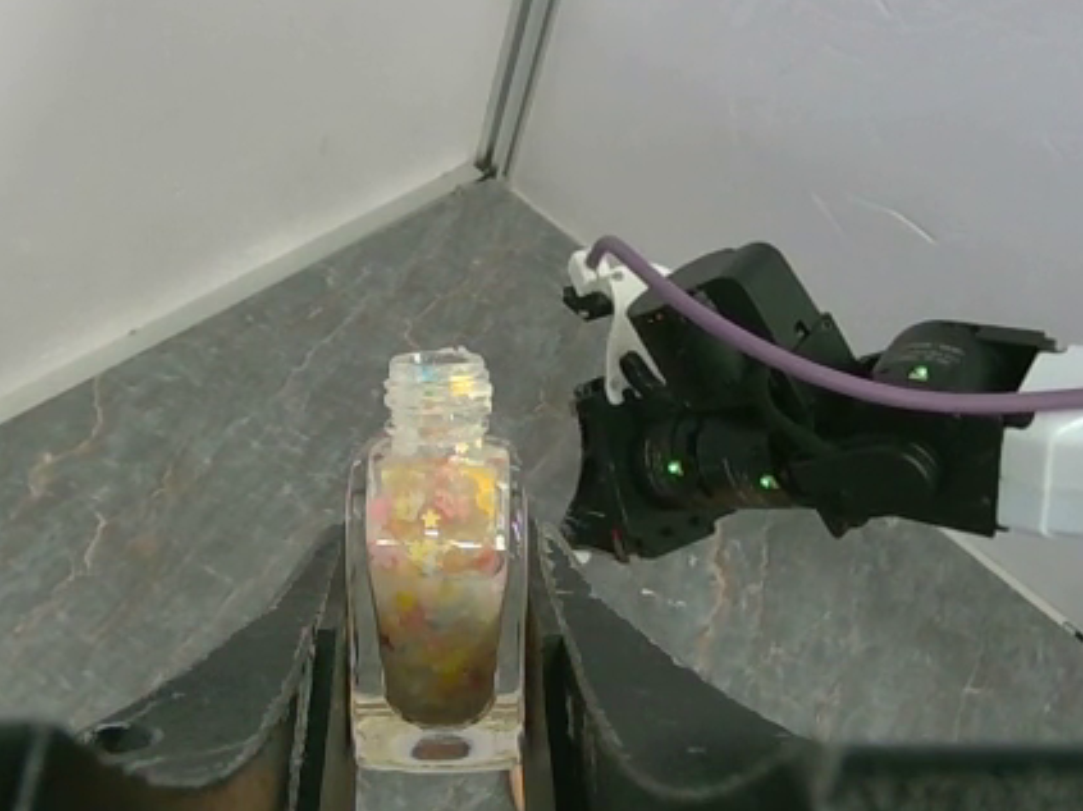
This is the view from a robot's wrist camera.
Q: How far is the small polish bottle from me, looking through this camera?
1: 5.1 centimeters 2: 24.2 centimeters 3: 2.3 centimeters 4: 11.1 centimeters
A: 4: 11.1 centimeters
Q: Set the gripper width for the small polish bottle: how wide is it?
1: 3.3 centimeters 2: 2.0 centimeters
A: 2: 2.0 centimeters
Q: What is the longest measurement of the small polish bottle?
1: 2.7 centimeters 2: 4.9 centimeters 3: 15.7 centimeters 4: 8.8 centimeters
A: 2: 4.9 centimeters
